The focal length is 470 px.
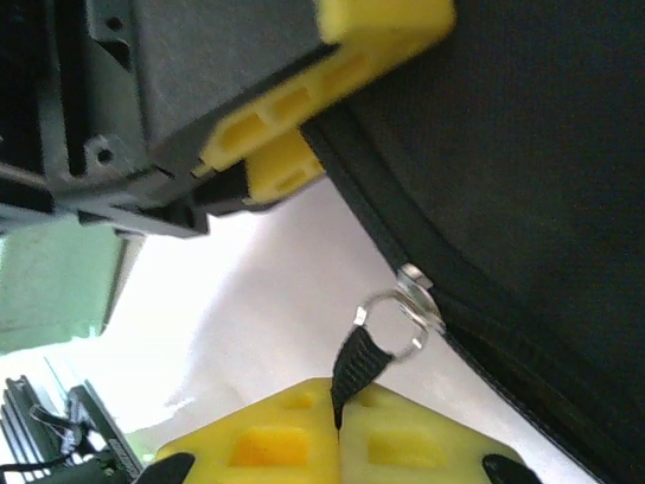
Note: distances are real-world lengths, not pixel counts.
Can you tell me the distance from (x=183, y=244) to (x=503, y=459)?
10.94 inches

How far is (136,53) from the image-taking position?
0.265 ft

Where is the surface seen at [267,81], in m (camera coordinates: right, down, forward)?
(-0.009, -0.027, 0.077)

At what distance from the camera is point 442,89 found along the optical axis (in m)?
0.125

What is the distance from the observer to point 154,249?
13.28 inches

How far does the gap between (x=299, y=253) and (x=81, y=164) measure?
0.519ft

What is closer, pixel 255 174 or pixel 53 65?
pixel 53 65

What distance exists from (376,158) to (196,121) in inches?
2.33

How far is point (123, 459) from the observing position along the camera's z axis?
0.366m

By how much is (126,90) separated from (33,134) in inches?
0.77

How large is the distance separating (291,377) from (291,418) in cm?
17.9

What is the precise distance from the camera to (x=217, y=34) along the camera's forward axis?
0.256 feet

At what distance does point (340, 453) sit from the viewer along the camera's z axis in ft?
0.212

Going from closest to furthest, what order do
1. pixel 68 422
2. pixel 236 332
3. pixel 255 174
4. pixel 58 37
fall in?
1. pixel 58 37
2. pixel 255 174
3. pixel 236 332
4. pixel 68 422

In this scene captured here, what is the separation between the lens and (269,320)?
25.8 cm

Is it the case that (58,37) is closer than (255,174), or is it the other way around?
(58,37)

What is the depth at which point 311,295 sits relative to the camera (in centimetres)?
23.8

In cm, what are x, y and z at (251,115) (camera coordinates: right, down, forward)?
(-1.3, -2.3, 8.5)

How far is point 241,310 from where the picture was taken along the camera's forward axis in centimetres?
27.4

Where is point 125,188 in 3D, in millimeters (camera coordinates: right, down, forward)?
(-36, -10, 86)

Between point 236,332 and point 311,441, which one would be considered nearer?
point 311,441

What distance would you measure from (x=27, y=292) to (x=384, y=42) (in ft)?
1.077

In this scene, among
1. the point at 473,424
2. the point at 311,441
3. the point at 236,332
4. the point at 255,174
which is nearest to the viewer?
the point at 311,441
